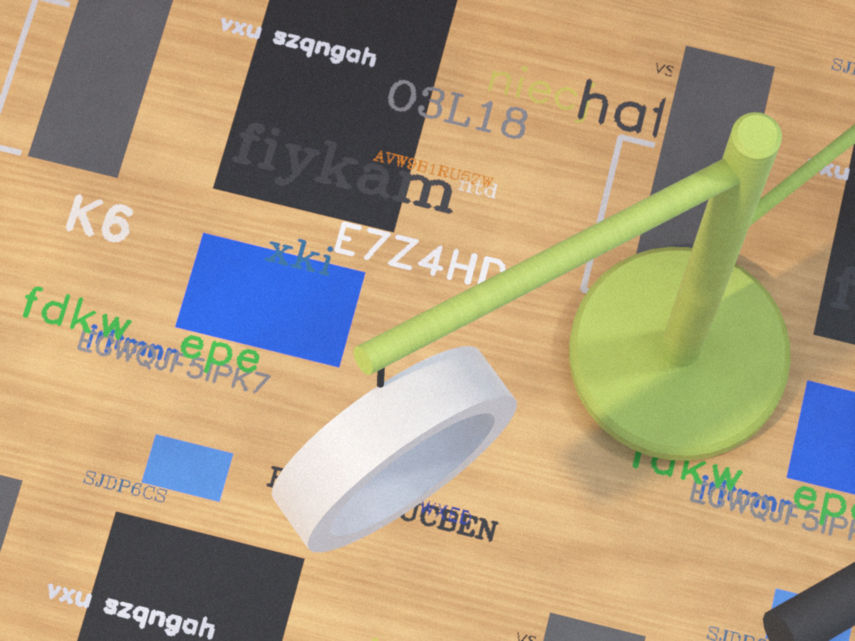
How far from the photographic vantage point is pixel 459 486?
1240 mm

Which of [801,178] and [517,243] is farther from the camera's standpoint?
[517,243]

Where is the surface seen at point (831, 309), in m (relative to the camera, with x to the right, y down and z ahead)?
(0.187, -0.005, 1.274)

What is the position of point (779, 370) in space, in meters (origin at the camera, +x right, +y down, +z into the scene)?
(0.160, 0.023, 1.248)

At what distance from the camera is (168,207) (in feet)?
4.203

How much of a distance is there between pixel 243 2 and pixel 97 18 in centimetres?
7.0

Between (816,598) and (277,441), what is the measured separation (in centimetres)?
28.0

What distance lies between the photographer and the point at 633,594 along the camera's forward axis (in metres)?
1.225

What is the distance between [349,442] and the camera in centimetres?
100.0

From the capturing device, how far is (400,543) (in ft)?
4.035

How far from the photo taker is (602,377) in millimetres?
1245

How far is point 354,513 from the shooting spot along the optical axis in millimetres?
1068

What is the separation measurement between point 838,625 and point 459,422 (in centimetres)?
17.0

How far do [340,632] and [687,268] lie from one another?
8.93 inches

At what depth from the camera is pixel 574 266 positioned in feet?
3.295

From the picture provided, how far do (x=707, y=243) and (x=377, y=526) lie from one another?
177 millimetres

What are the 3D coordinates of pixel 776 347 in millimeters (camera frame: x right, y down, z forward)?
(159, 12, 1252)

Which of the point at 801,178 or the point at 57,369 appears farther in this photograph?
the point at 57,369

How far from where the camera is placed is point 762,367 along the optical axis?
1.249 metres

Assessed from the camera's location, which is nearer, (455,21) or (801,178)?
(801,178)

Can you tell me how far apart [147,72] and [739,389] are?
31.8 cm
